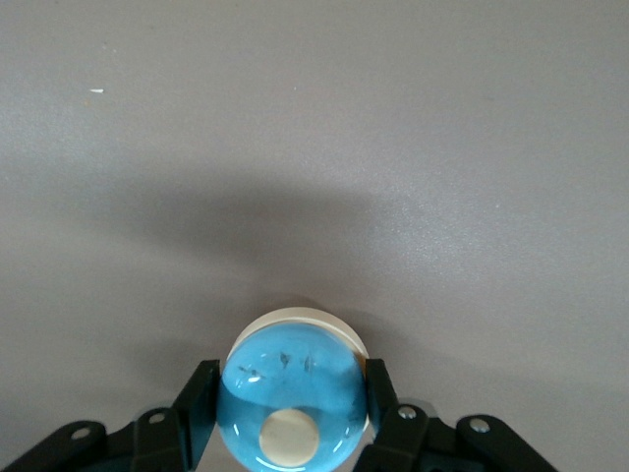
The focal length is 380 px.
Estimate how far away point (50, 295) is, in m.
0.189
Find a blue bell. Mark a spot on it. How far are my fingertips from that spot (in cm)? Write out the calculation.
Where the fingertips would meet: pixel (291, 376), depth ≈ 16.4 cm
Blue bell: pixel (292, 392), depth ≈ 12.7 cm
Forward = object depth - fingertip depth = 12.7 - 16.4 = -3.7 cm
Right of the fingertips ≈ 0.3 cm
Down from the fingertips ≈ -0.8 cm
Total distance = √(forward² + right² + down²) = √((-3.7)² + 0.3² + (-0.8)²) = 3.8 cm
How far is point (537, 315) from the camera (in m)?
0.181
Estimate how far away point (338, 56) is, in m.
0.178
